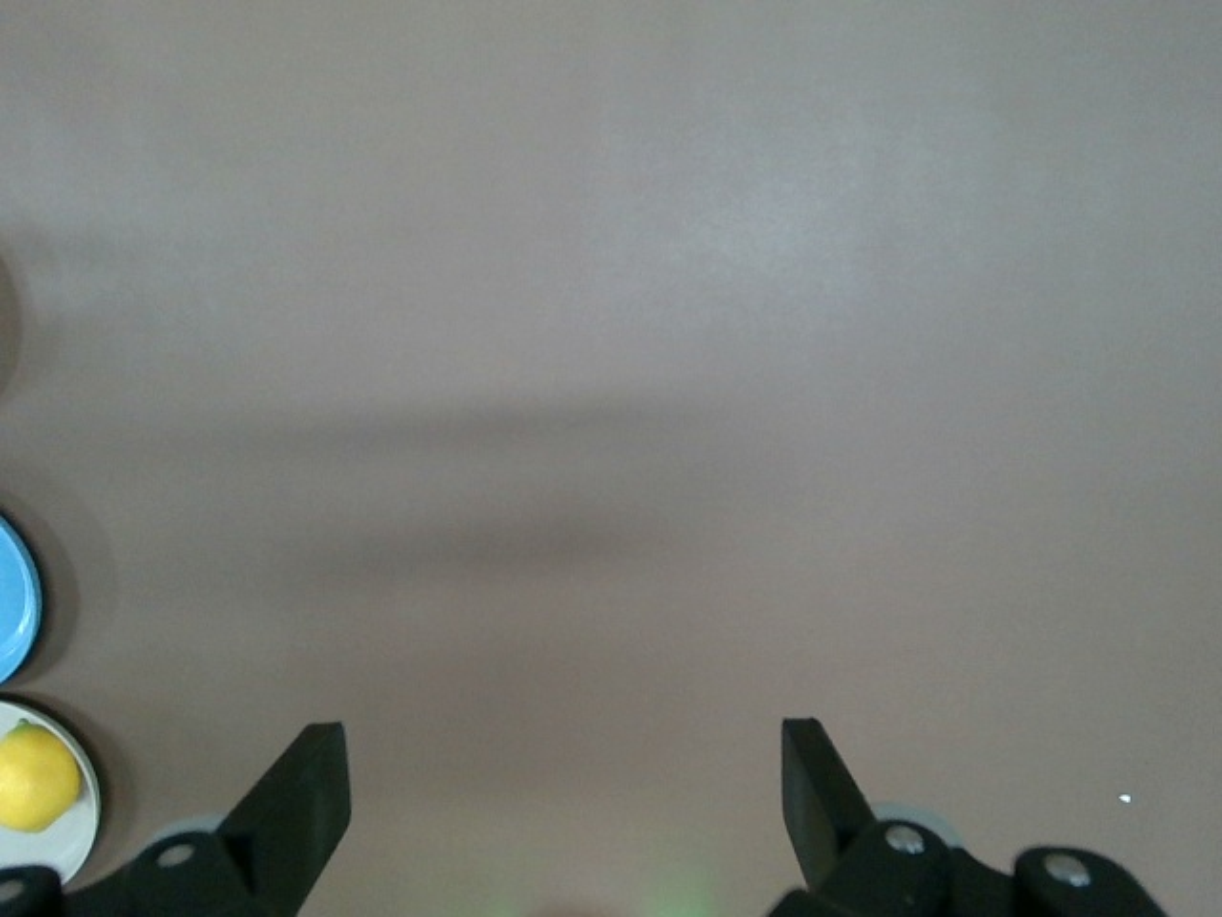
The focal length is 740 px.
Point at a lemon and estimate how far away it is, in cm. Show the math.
Location: (41, 774)
Opposite edges: (41, 726), (41, 830)
Size in the image = 830 - 726 = 104 px
Actual size ~ 8.3 cm
Distance = focal length * actual size / size in the image = 740 * 8.3 / 104 = 59.1 cm
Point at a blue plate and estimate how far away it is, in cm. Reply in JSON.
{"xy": [20, 574], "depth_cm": 60.2}
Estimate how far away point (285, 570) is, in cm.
61.2
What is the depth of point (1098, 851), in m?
0.625
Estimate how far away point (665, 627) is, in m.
0.605
